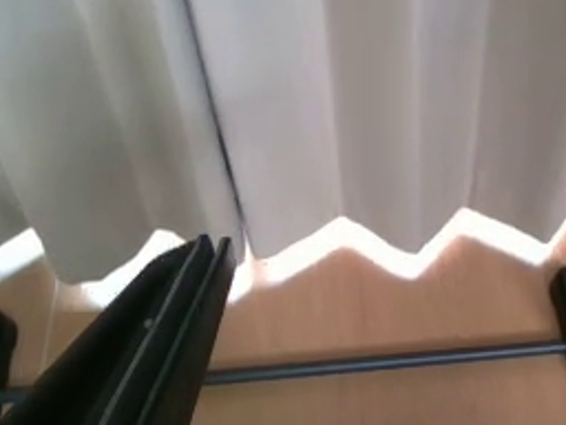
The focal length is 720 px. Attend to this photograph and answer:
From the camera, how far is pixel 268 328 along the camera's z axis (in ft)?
3.24

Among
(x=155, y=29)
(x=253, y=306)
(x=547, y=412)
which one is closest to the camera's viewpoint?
(x=155, y=29)

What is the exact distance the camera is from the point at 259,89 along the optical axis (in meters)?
0.80

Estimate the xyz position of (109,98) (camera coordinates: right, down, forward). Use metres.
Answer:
(-0.177, -0.119, 0.847)

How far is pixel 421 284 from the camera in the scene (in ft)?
3.31

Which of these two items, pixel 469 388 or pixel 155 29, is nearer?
pixel 155 29

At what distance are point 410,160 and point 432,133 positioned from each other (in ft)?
0.14

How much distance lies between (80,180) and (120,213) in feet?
0.26

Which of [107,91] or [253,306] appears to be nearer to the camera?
[107,91]

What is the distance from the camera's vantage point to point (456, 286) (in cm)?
99.8

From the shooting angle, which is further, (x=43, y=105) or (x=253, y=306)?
(x=253, y=306)

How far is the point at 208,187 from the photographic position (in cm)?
88.7

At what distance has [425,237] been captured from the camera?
3.307 ft

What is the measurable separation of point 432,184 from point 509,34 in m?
0.22

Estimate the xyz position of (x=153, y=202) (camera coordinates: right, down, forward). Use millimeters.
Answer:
(-155, -11, 972)

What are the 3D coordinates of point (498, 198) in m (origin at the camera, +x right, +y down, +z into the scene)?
(0.302, -0.023, 0.997)

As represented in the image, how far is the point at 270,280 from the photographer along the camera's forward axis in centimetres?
103.3

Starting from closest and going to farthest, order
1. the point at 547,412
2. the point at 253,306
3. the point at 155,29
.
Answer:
the point at 155,29 → the point at 547,412 → the point at 253,306

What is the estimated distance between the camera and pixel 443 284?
1.00 meters

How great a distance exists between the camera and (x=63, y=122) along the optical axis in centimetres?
84.7

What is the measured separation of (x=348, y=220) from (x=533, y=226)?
26.6cm

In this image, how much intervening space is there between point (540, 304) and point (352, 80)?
1.335 ft

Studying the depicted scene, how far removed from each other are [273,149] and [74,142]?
21.2cm
